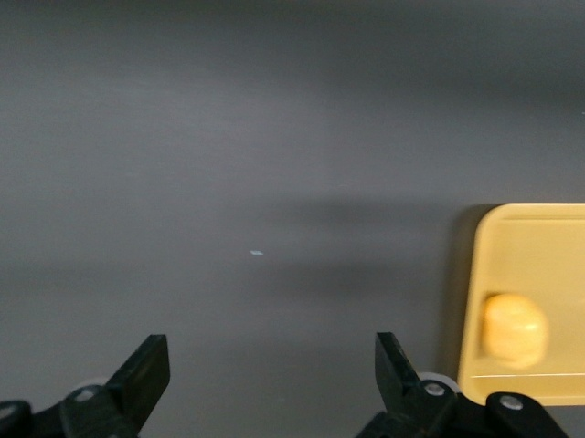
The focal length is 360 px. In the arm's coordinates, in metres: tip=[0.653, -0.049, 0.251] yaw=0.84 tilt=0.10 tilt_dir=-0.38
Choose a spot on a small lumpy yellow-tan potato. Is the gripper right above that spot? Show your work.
Small lumpy yellow-tan potato: pixel (515, 338)
Spot straight below the gripper: (278, 236)
Error right in the image ≈ 0.266 m
Error up in the image ≈ -0.119 m
Image right, in the arm's axes = (cos(yaw), sin(yaw)) = (cos(0.84), sin(0.84)) = (0.667, 0.745)
Image up, in the arm's axes = (-sin(yaw), cos(yaw)) = (-0.745, 0.667)
Move = error right · image right + error up · image up = 0.266 · (0.667, 0.745) + (-0.119) · (-0.745, 0.667) = (0.266, 0.119) m
New position = tip + move = (0.653, -0.049) + (0.266, 0.119) = (0.919, 0.070) m
Length of the move = √(0.266² + 0.119²) = 0.291 m
Lined up (within 0.02 m)? 0.291 ≥ 0.02, so no
